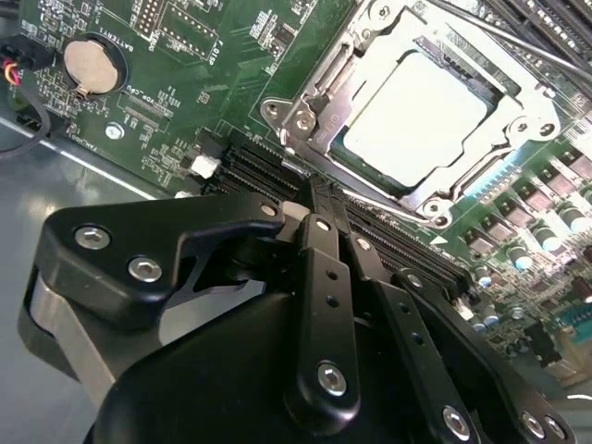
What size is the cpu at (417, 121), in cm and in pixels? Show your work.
True span ≈ 4.4 cm
Endpoints: (381, 172), (452, 75)
Span in pixels = √((452 − 381)² + (172 − 75)²) = 120 px
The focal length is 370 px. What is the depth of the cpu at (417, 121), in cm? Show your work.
Depth = focal length × true span / span in pixels = 370 × 4.4 / 120 = 13.6 cm
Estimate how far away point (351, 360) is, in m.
0.068
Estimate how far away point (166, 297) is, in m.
0.069
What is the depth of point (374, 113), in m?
0.138
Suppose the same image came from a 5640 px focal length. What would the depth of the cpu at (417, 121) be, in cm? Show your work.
Depth = focal length × true span / span in pixels = 5640 × 4.4 / 120 = 206.8 cm
